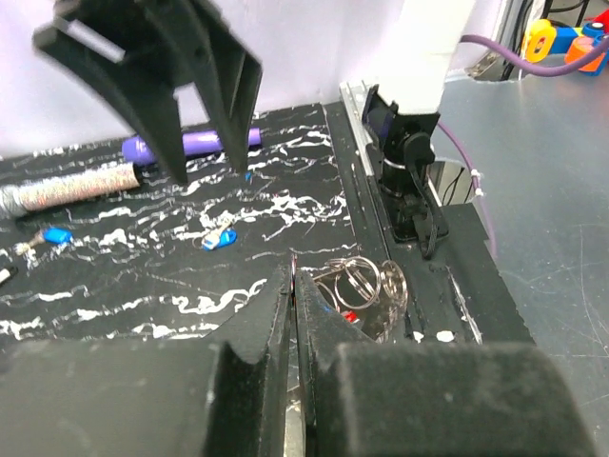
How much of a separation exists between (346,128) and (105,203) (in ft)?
1.41

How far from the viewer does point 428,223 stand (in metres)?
0.48

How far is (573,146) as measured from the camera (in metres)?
0.55

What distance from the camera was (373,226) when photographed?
50.9 cm

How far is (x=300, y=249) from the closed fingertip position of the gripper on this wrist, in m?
0.34

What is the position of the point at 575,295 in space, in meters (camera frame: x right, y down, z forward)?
(0.308, 0.071, 0.408)

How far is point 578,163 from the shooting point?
0.53 m

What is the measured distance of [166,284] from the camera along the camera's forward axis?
0.49 meters

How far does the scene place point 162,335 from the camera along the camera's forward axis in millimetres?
442

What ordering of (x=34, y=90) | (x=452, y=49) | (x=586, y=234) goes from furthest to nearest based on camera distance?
(x=34, y=90)
(x=586, y=234)
(x=452, y=49)

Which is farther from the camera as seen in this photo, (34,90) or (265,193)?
(34,90)

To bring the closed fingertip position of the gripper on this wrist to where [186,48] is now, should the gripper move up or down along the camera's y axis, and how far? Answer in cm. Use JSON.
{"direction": "up", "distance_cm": 12.0}

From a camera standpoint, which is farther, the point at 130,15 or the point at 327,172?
the point at 327,172

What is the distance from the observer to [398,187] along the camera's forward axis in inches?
20.01

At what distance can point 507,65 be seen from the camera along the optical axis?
676 mm

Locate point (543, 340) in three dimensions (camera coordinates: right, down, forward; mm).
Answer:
(255, 113, 382)

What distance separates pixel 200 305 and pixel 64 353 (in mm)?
447

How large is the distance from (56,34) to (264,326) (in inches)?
8.42

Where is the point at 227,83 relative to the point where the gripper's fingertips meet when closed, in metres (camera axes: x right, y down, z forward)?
(-0.044, -0.115, 0.093)

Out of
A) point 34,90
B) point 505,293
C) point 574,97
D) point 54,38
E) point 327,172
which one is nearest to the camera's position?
point 54,38

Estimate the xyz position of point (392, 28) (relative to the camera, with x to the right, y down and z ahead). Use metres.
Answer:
(0.167, -0.358, 0.650)

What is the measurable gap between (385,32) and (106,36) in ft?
1.86

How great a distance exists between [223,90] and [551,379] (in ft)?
0.78

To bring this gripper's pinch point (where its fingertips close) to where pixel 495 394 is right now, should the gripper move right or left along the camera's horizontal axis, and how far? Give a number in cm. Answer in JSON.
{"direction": "right", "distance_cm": 1.8}

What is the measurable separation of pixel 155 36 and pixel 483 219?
0.44 m

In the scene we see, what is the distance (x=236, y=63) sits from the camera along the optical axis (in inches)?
9.62
